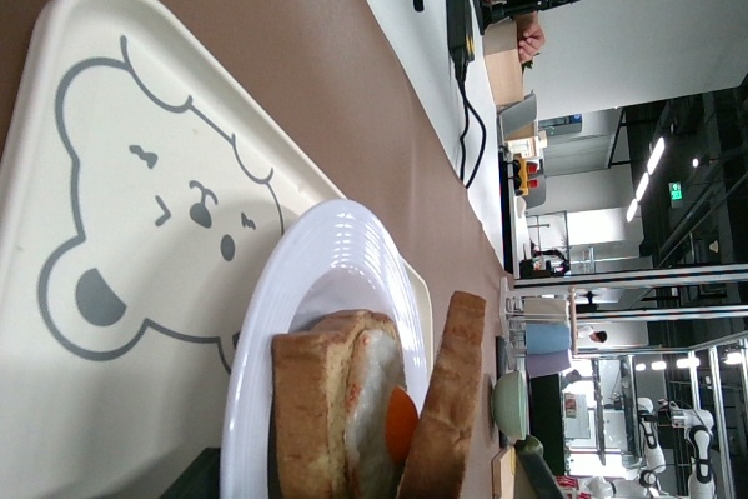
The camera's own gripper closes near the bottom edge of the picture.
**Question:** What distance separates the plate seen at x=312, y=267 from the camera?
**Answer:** Looks like 18.4 cm.

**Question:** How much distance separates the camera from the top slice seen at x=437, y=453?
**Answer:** 15.3 cm.

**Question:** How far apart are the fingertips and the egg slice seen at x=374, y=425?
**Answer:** I estimate 3.2 cm.

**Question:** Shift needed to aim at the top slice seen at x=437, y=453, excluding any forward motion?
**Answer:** Slide 2.1 cm right and 1.3 cm up.

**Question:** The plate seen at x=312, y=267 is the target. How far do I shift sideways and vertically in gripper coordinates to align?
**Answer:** Move 2.4 cm left and 7.1 cm up.

